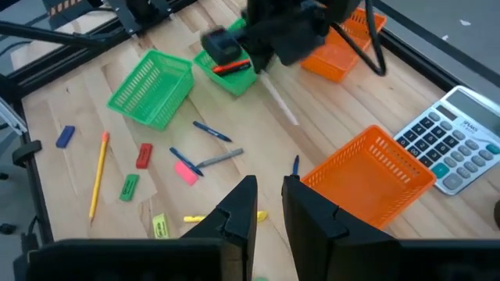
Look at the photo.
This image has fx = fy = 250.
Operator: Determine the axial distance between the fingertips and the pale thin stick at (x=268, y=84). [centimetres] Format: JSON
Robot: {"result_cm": 42.9}
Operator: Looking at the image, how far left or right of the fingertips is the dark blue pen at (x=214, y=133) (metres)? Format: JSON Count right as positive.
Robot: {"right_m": -0.075}
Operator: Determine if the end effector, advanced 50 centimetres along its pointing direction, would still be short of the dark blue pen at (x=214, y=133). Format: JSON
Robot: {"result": false}
